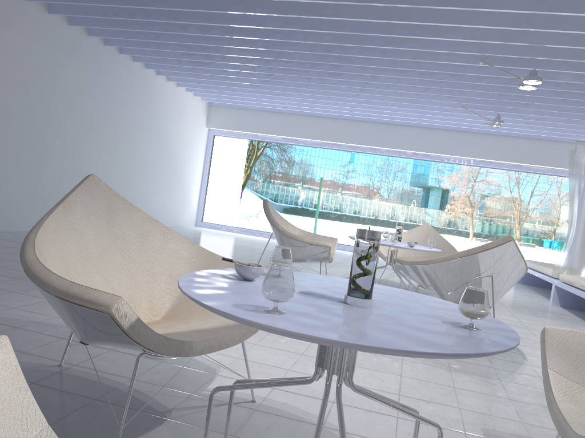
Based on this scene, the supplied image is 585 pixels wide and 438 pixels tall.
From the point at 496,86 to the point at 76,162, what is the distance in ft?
17.5

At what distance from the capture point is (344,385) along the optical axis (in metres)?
2.22

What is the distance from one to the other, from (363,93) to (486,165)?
123 inches

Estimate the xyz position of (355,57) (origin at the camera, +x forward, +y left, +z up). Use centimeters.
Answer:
(589, -73, 188)

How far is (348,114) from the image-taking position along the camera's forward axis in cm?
907

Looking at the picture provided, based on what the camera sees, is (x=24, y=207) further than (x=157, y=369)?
Yes

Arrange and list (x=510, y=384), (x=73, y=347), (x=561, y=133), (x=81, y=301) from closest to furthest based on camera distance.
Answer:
1. (x=81, y=301)
2. (x=73, y=347)
3. (x=510, y=384)
4. (x=561, y=133)

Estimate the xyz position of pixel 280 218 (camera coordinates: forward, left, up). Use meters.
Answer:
(5.00, 0.12, 0.01)

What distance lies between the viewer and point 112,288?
1802 mm

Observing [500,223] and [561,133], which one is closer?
[561,133]

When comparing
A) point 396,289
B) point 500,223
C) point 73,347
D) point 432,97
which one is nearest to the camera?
point 396,289

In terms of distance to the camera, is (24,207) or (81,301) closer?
(81,301)

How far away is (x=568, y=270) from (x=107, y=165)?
6.12m

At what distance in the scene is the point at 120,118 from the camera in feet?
23.8

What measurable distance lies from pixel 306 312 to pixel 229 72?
6.78 meters

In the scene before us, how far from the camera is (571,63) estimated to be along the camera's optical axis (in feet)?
16.5

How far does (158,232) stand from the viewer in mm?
2052

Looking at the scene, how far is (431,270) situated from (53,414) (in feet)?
8.47

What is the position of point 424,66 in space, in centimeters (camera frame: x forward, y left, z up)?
(571, -149, 172)

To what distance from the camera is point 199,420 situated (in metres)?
1.68

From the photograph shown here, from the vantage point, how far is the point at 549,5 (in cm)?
380

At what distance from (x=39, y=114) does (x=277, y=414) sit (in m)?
5.18

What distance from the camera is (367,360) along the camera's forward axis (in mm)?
2650
